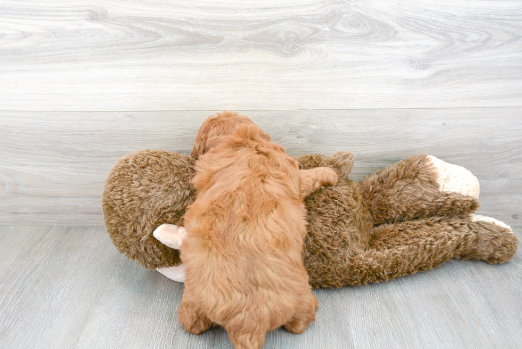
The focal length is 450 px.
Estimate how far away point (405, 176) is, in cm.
83.1
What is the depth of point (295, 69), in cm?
81.7
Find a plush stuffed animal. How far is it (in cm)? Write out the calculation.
Location: (336, 217)
Edge pixels: (103, 204), (508, 227)
Apparent size = √((508 − 103)² + (227 − 204)²) = 406 px
Real size ≈ 70.0 cm
Distance from the camera = focal length × real size ÷ apparent size = 450 × 70.0 ÷ 406 = 77.6 cm
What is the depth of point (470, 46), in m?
0.814
